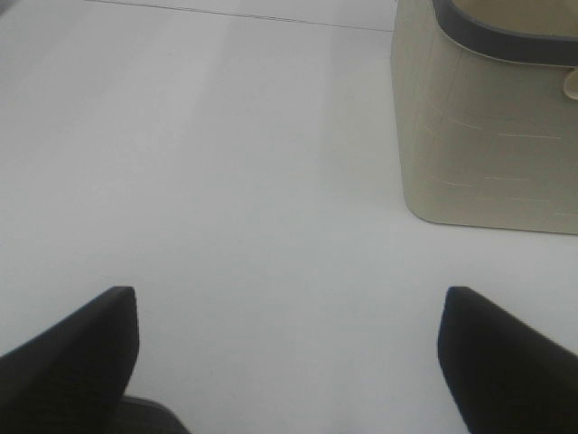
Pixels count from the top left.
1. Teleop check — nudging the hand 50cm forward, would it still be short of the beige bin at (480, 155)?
No.
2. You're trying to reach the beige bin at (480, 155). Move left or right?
Right.
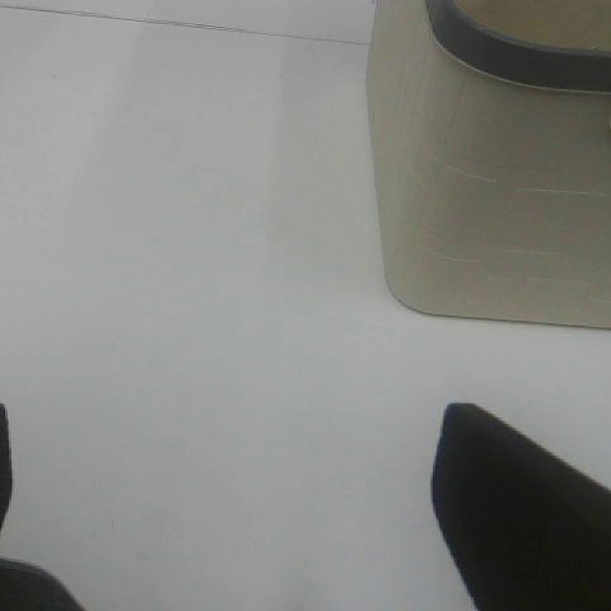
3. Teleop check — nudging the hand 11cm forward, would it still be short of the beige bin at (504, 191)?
Yes.
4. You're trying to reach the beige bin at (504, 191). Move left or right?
Right.
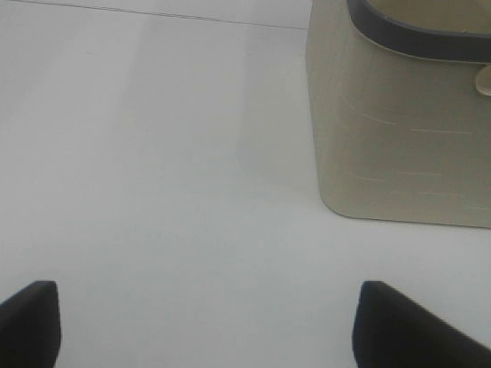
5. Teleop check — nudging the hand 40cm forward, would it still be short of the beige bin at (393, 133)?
No.
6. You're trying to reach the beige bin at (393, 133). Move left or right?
Right.
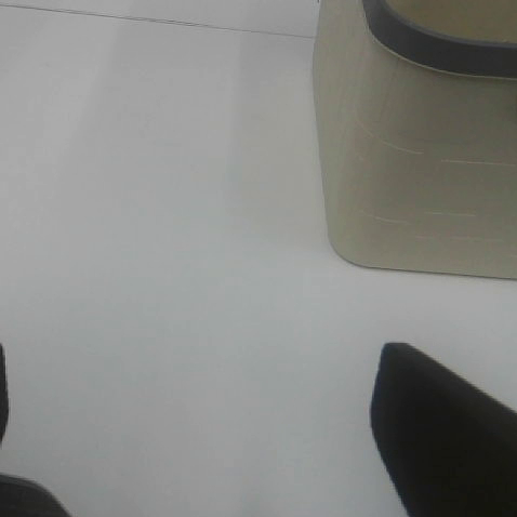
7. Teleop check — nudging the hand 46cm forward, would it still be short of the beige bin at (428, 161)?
No.
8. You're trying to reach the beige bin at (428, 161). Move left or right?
Right.
